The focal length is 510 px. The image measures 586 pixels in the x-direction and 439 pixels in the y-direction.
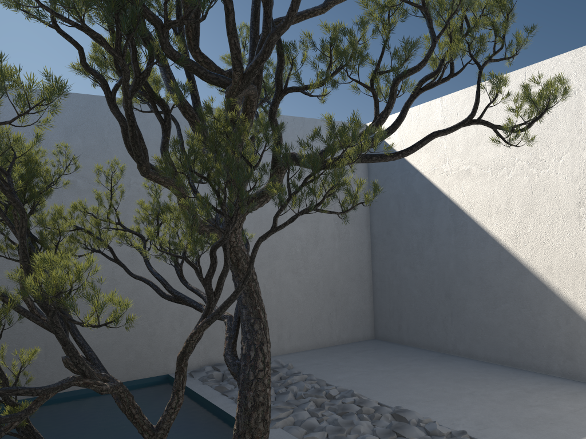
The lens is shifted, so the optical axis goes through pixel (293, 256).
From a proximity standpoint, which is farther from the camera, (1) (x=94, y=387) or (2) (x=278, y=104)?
(2) (x=278, y=104)

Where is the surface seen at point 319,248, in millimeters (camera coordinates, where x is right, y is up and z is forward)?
(313, 87, 6077)

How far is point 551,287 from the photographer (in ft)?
14.5

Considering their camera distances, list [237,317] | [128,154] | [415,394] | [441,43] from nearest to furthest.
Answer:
[441,43], [237,317], [415,394], [128,154]

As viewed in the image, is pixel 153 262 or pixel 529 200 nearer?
pixel 529 200

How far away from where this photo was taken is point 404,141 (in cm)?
588

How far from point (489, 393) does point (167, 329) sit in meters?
3.06

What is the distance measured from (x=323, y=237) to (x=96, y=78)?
4.42 metres

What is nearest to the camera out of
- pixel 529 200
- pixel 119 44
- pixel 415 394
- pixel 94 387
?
pixel 119 44

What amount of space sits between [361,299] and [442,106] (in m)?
2.49

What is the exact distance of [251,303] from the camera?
2.40m

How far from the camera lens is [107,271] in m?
4.84

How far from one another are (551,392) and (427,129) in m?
2.98

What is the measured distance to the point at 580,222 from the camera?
4.18 meters

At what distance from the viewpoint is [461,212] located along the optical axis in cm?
522

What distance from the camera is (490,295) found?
4974 mm

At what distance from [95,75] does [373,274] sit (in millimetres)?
5031

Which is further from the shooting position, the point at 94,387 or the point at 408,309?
the point at 408,309

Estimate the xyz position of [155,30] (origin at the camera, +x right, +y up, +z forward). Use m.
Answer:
(-0.39, 0.64, 1.44)

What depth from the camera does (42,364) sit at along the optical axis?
4.54 meters

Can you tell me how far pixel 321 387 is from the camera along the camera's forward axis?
4326mm

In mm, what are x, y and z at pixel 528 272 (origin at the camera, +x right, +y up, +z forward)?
(2143, -147, 4606)

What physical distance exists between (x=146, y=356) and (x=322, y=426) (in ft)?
7.50
